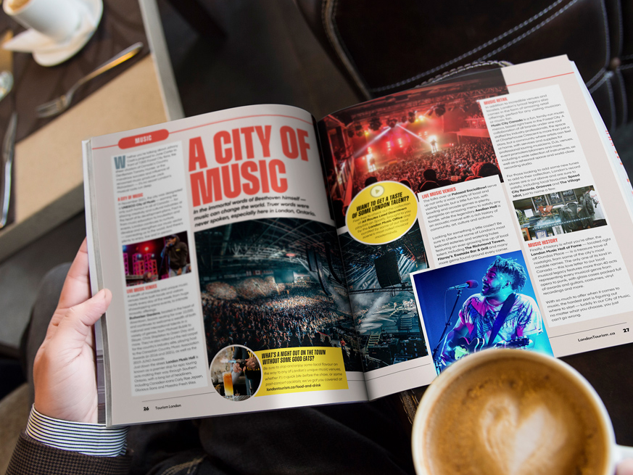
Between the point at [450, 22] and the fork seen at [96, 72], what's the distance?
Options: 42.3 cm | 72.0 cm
42.3 cm
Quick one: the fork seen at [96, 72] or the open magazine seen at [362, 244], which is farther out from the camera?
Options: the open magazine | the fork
the fork
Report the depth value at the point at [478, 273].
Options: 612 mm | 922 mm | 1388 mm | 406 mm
406 mm
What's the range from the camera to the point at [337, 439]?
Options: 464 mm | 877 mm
464 mm
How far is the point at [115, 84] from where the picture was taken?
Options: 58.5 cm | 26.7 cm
58.5 cm
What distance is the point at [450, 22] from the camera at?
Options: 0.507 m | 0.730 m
0.507 m
